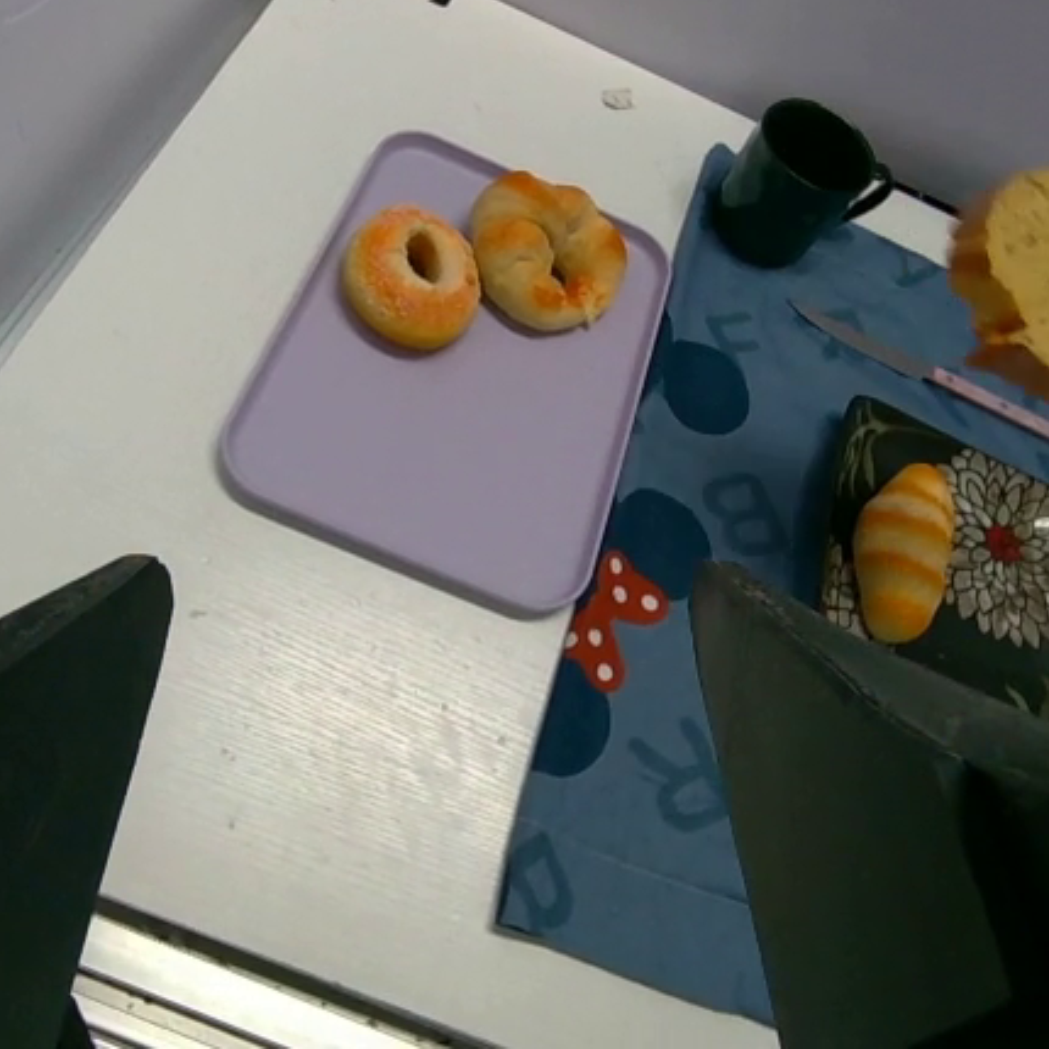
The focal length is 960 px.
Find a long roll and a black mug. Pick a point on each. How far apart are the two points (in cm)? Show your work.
Long roll: pixel (906, 552), depth ≈ 57.1 cm
Black mug: pixel (801, 184), depth ≈ 64.3 cm
Difference across the image ≈ 24.5 cm
Depth difference = 64.3 − 57.1 = 7.2 cm
Straight-line distance = √(difference across the image² + depth difference²) = √(24.5² + 7.2²) = 25.5 cm
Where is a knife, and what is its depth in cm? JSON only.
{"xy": [918, 364], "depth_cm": 70.3}
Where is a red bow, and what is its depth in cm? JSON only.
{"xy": [620, 608], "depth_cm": 54.7}
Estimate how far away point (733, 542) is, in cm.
58.9
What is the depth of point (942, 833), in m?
0.07
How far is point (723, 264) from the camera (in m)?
0.70
